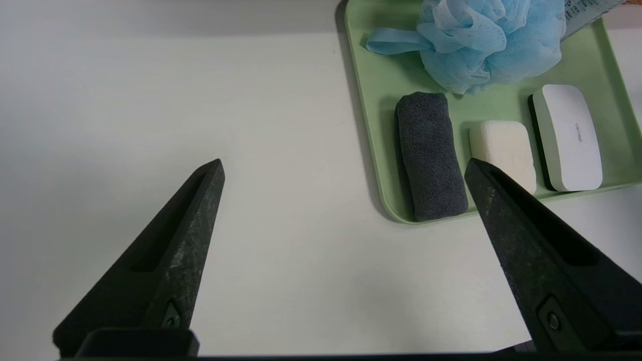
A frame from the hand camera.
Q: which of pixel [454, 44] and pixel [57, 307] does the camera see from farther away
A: pixel [454, 44]
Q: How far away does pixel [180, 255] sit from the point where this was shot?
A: 3.3 in
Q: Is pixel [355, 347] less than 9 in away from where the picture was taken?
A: nope
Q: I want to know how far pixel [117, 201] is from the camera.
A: 11.1 in
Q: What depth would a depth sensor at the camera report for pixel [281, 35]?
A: 13.6 in
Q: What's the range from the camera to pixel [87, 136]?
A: 11.2 in
